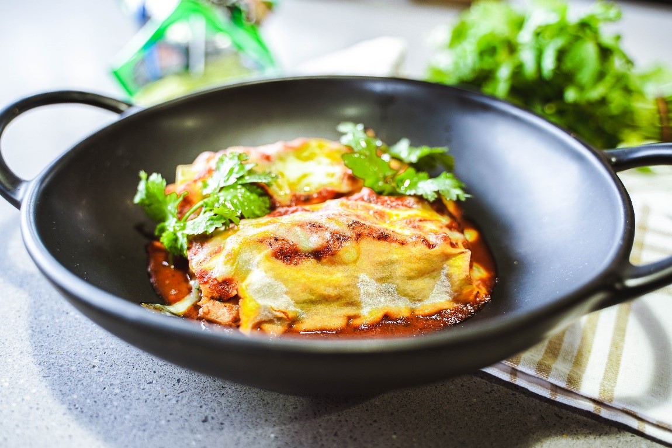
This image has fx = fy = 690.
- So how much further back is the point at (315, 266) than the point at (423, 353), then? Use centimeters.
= 7.9
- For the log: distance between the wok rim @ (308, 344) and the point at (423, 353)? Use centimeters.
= 4.1
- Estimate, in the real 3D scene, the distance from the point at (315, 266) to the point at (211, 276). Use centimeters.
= 4.9
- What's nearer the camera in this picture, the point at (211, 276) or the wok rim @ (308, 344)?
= wok rim @ (308, 344)
